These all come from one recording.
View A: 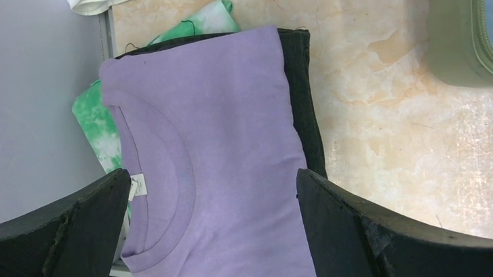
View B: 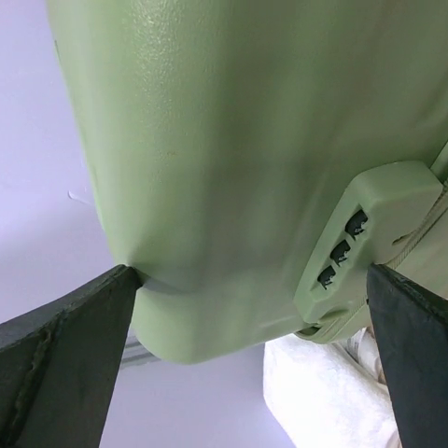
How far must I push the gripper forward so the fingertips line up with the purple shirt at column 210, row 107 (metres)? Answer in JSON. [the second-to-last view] {"answer_m": 0.124}
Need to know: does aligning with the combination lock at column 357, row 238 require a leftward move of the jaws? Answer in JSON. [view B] {"answer": false}
